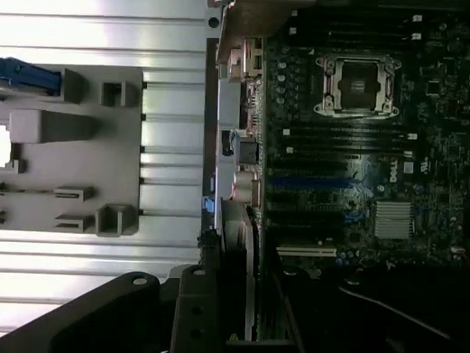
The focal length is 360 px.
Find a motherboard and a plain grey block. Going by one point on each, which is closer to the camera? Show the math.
Motherboard: pixel (366, 100), depth ≈ 41.9 cm
Plain grey block: pixel (33, 125), depth ≈ 29.7 cm
Compare the depths: 29.7 < 41.9
Answer: plain grey block
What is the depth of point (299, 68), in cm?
41.6
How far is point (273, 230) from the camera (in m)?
0.428
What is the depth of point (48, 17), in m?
0.438
